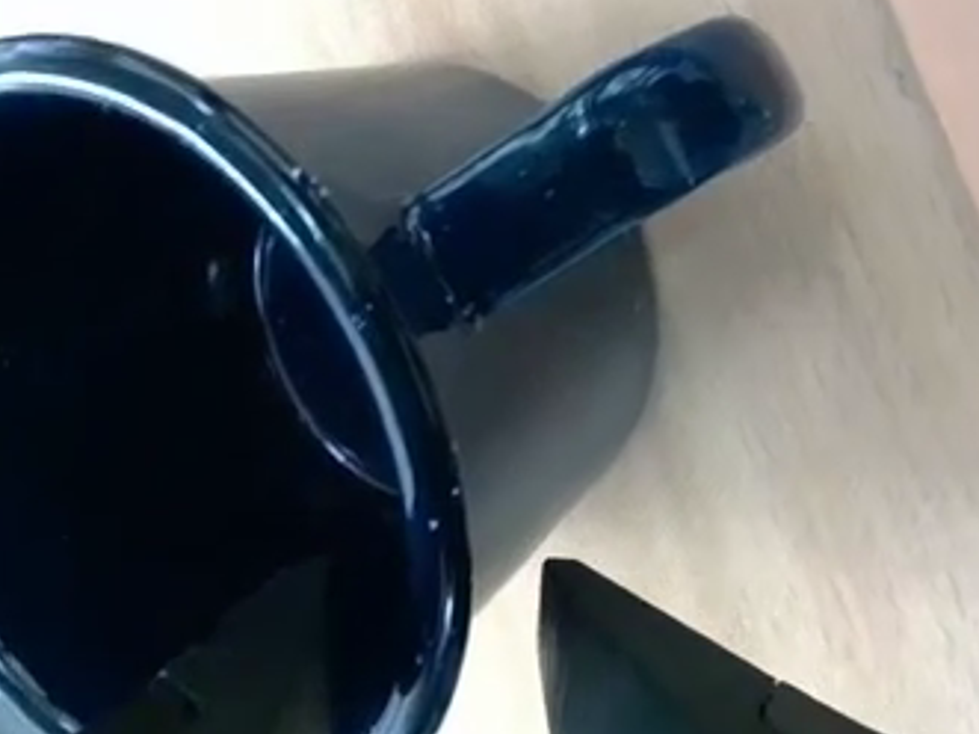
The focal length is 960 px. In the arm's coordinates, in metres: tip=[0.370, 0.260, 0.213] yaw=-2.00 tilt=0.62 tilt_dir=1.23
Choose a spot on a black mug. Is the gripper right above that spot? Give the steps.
Black mug: at (178, 344)
Going straight down, the gripper lands at: (453, 607)
Offset right in the image ~ -0.065 m
Offset up in the image ~ 0.014 m
Image right, in the arm's axes = (cos(yaw), sin(yaw)) = (cos(-2.00), sin(-2.00)) = (-0.416, -0.909)
Image up, in the arm's axes = (-sin(yaw), cos(yaw)) = (0.909, -0.416)
Move = offset right * image right + offset up * image up = -0.065 * (-0.416, -0.909) + 0.014 * (0.909, -0.416) = (0.040, 0.053) m
New position = tip + move = (0.370, 0.260) + (0.040, 0.053) = (0.410, 0.313) m
Length of the move = sqrt(0.040**2 + 0.053**2) = 0.066 m
Lined up (within 0.02 m)? 0.066 >= 0.02, so no
